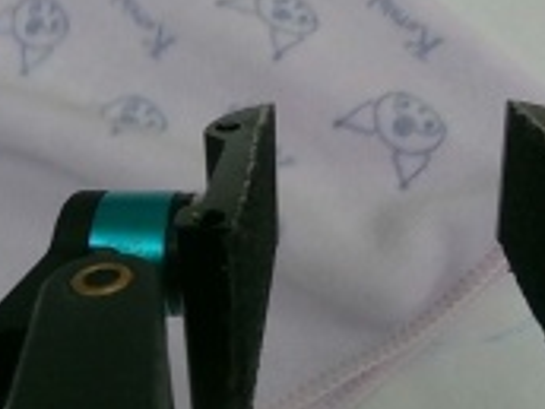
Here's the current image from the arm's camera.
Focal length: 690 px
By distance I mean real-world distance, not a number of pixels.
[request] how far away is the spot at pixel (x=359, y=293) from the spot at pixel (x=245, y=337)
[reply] 10.9 cm
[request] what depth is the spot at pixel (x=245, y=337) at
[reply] Estimated at 8.2 cm.
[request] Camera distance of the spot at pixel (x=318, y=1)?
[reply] Close to 22.1 cm.
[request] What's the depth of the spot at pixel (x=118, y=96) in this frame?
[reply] About 21.6 cm.
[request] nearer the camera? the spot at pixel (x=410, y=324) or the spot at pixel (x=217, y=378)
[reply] The spot at pixel (x=217, y=378) is nearer the lens.
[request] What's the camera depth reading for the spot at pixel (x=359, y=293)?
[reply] Somewhere near 18.7 cm.
